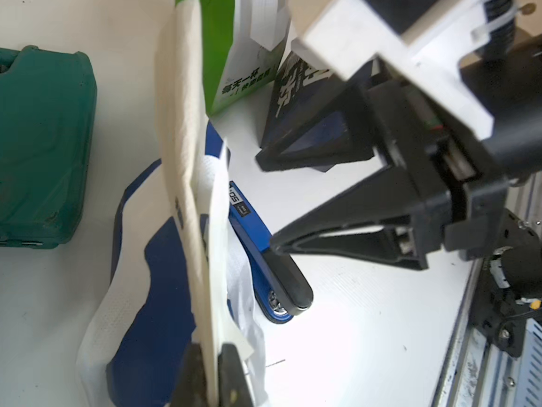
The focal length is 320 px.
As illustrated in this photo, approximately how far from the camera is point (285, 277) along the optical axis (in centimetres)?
33.7

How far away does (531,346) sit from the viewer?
1.638 ft

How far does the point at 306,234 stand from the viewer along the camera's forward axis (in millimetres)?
195

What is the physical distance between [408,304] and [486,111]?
0.323 m

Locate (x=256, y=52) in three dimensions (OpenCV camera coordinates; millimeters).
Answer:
(-18, -158, 347)

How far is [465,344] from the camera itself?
0.456 m

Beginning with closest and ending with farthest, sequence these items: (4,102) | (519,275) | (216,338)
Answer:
(216,338) → (4,102) → (519,275)

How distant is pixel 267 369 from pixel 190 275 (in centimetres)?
29.4

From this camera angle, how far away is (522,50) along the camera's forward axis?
176 mm

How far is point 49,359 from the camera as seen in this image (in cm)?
25.6

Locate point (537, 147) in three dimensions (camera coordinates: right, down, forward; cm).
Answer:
(12.1, -2.6, 17.2)

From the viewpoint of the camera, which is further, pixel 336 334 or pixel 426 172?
pixel 336 334

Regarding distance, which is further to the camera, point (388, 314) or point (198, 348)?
point (388, 314)

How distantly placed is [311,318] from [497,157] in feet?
0.845

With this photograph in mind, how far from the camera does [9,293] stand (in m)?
0.255

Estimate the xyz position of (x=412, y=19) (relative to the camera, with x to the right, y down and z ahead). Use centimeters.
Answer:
(5.1, -6.5, 12.6)

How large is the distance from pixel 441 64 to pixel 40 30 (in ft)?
1.435

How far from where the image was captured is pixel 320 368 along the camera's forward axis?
14.38 inches

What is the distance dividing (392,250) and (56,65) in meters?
0.336

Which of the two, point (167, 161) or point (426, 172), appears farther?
point (426, 172)

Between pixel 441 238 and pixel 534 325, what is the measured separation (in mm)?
448

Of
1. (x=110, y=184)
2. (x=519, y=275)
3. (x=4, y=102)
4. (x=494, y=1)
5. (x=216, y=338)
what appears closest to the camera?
(x=216, y=338)

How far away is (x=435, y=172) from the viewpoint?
162mm
